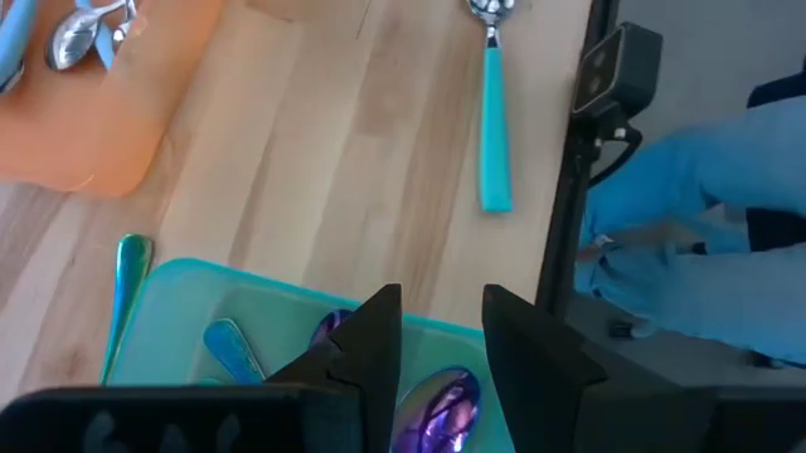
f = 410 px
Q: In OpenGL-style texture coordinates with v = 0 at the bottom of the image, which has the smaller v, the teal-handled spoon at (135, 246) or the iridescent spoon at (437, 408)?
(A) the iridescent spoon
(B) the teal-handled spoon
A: (A)
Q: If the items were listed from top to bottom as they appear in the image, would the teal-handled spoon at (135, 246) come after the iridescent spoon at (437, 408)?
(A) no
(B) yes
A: (A)
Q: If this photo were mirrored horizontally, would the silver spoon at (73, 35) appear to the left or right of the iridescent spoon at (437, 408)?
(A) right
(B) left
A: (A)
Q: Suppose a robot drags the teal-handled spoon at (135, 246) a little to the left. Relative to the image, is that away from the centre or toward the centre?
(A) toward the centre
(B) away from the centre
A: (B)
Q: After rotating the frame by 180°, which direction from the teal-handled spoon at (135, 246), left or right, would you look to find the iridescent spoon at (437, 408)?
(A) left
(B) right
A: (A)
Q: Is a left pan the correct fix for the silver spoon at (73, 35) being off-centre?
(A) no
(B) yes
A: (B)
